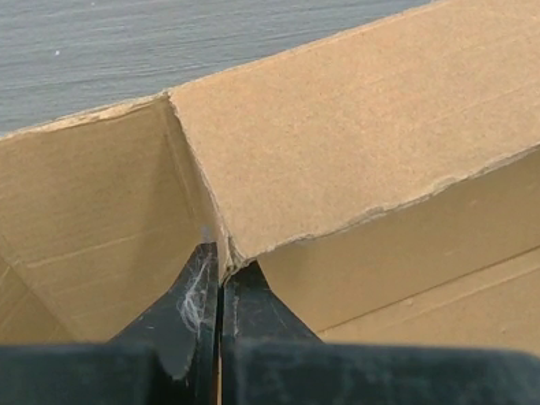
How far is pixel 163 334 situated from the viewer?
3.36 inches

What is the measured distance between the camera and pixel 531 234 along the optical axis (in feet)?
0.933

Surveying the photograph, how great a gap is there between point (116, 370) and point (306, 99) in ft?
0.389

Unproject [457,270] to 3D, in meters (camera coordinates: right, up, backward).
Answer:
(0.095, -0.035, -0.283)

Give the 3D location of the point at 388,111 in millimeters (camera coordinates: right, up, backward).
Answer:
(30, 24, -141)

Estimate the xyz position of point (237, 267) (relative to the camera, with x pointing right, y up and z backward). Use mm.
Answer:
(-8, -15, -124)

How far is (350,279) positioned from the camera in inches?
9.52

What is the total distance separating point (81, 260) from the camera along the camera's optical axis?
0.181 m

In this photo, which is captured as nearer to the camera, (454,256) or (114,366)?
(114,366)

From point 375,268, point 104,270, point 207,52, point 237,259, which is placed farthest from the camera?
point 207,52

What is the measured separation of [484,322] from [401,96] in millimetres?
180

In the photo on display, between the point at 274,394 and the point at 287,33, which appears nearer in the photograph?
the point at 274,394

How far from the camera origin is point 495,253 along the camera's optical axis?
0.933ft

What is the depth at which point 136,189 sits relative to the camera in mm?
165

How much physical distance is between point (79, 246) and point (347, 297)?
13.1 centimetres

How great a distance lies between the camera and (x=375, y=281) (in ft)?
0.826

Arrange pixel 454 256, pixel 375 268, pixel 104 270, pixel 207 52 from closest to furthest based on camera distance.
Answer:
pixel 104 270 < pixel 375 268 < pixel 454 256 < pixel 207 52

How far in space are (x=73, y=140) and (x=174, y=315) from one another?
74mm

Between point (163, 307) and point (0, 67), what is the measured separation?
1.162ft

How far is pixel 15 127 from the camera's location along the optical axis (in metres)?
0.352

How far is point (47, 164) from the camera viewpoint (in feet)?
0.485

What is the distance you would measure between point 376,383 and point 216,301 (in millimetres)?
73

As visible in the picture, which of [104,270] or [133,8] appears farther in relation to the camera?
[133,8]
